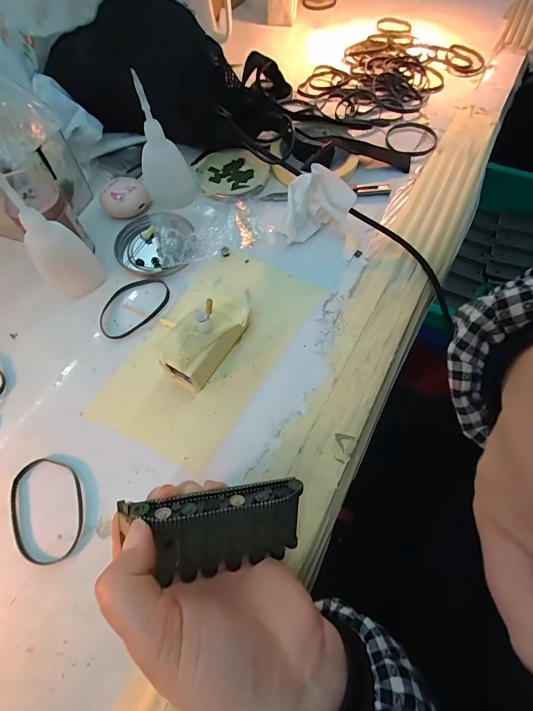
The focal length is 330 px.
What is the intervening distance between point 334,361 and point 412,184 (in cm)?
23.7

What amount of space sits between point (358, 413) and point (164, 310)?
18.8 centimetres

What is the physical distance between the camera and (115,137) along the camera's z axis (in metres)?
0.39

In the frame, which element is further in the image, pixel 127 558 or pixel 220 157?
pixel 220 157

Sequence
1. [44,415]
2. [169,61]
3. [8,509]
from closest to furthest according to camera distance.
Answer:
[8,509] < [44,415] < [169,61]

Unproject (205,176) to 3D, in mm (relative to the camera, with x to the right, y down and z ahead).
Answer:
(-70, -205, 377)

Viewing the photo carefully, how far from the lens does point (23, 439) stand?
24.7cm

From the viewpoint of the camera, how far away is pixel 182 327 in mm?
248

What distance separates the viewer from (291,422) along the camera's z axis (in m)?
0.25

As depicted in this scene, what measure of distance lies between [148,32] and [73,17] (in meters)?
0.07

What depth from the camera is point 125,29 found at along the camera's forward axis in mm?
358

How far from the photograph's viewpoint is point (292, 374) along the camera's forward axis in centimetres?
26.7

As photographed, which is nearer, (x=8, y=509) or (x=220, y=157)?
(x=8, y=509)

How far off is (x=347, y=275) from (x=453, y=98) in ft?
1.15

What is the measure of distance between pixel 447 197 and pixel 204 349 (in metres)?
0.30

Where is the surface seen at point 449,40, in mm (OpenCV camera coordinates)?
(291, -501, 523)

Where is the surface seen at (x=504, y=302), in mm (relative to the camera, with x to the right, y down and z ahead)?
(116, -25, 159)

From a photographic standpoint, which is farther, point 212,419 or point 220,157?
point 220,157

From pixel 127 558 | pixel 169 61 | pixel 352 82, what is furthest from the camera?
pixel 352 82

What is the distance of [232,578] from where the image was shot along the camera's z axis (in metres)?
0.18

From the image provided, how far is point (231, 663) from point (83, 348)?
24.5 cm

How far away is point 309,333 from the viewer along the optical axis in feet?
0.93

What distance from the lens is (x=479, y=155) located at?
0.37 metres
